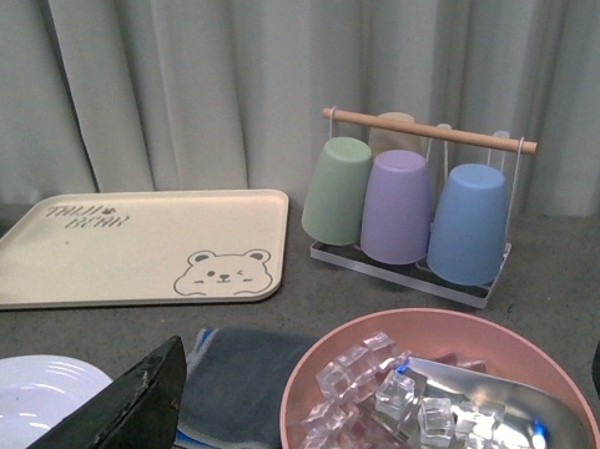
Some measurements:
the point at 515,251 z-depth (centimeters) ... 64.4
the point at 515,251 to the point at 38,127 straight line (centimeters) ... 69.4
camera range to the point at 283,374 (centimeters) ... 45.2
